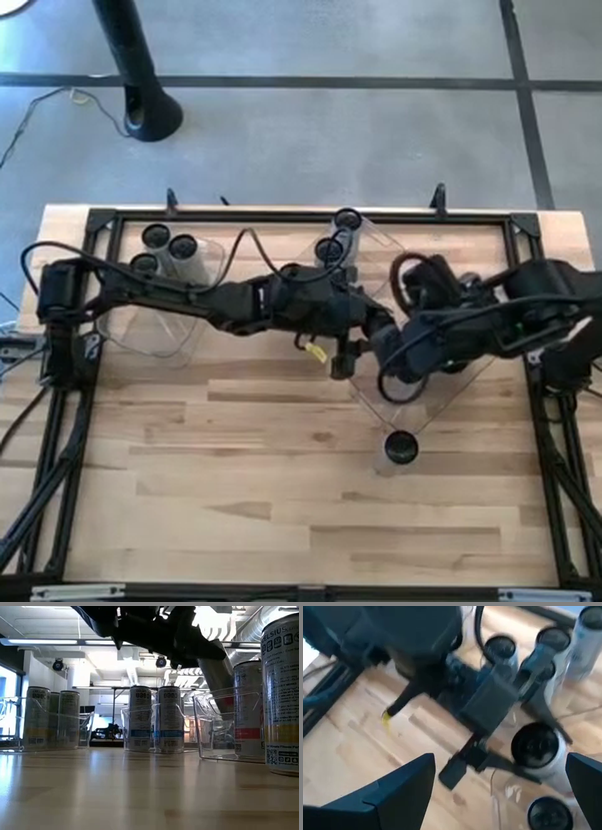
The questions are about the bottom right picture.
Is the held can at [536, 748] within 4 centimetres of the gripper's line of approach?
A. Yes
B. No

B.

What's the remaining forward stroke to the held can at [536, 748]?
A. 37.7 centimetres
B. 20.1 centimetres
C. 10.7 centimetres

C.

